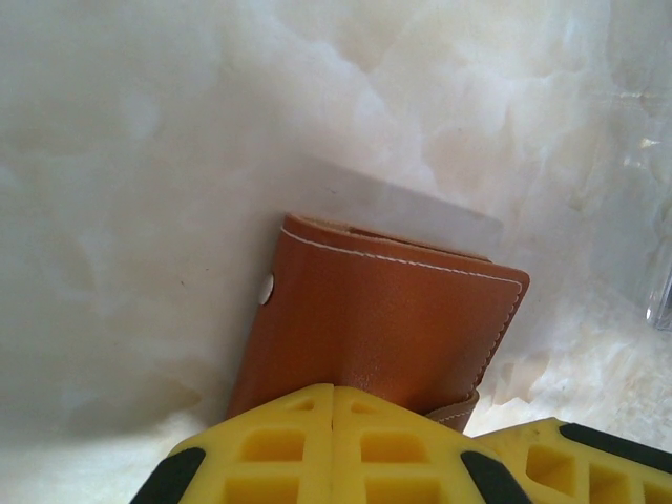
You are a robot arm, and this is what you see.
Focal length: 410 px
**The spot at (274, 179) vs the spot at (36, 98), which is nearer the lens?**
the spot at (36, 98)

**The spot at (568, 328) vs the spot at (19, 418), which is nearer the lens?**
the spot at (19, 418)

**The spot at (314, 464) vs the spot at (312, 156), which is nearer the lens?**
the spot at (314, 464)

